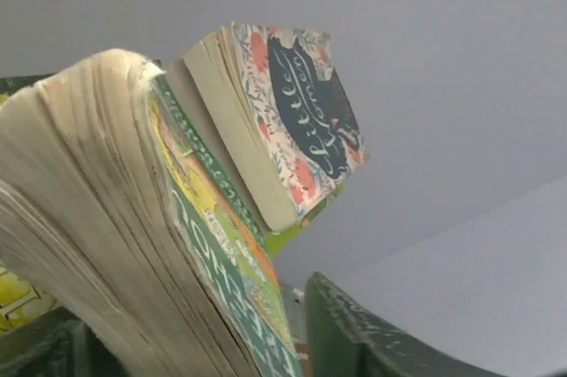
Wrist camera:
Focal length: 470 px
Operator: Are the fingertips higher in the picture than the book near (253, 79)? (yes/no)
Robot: no
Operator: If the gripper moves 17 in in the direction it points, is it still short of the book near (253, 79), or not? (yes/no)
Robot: no
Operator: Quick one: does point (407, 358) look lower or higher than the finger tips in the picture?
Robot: lower
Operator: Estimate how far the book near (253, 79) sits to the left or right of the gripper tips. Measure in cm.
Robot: 1.2 cm to the right
